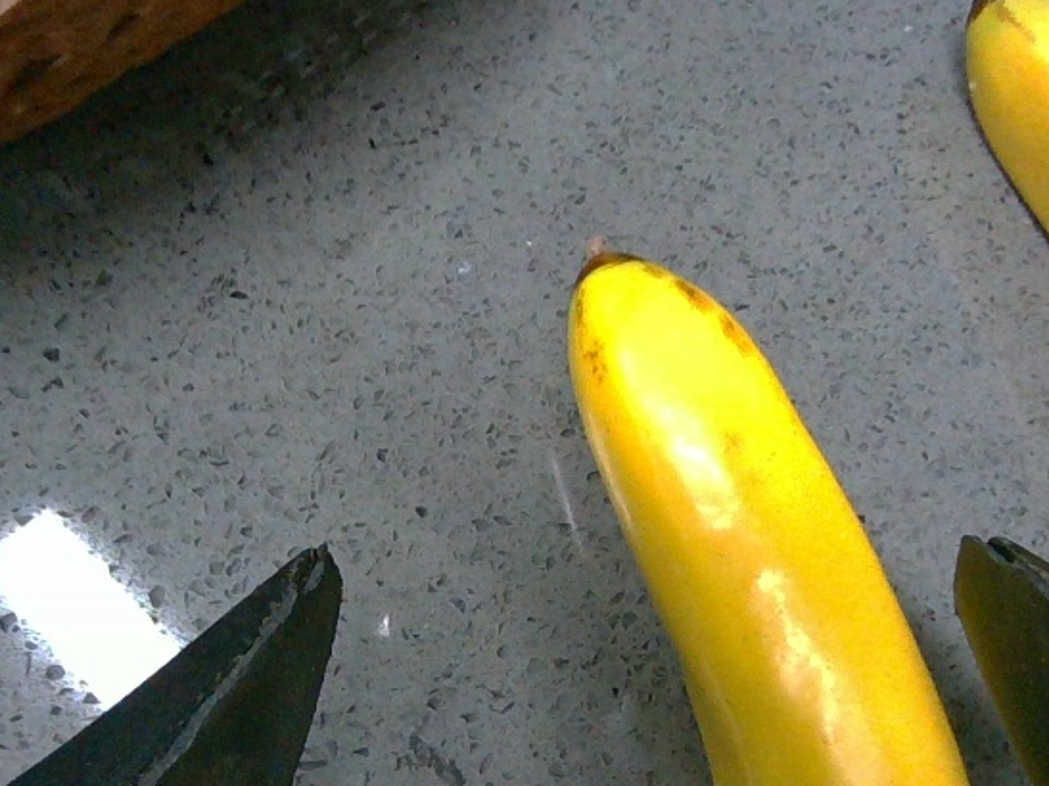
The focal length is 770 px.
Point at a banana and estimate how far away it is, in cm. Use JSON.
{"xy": [827, 740], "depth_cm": 11.1}
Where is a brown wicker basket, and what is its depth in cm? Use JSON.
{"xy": [60, 6], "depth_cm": 11.3}
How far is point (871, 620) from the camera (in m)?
0.12
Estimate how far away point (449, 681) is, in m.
0.14
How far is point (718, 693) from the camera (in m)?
0.12
